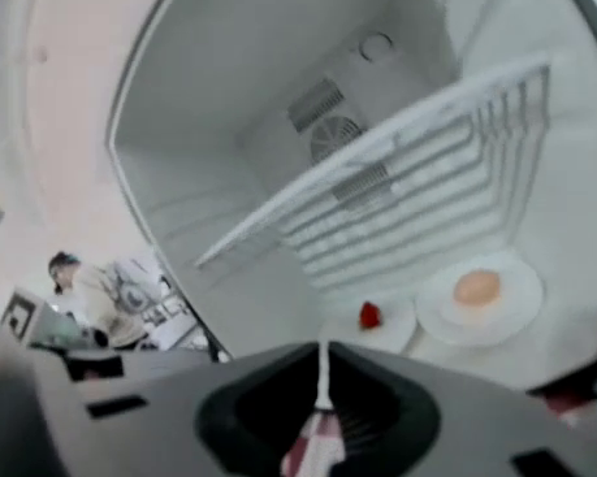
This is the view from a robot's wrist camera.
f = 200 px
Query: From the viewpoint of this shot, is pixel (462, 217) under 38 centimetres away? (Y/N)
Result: Y
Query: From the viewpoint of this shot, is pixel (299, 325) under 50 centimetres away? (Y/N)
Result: Y
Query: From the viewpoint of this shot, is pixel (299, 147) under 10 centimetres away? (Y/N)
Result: N
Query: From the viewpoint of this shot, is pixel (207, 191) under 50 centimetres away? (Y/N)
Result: Y
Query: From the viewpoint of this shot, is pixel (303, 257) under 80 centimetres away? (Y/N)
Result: Y
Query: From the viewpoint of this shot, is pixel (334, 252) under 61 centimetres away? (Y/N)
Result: Y
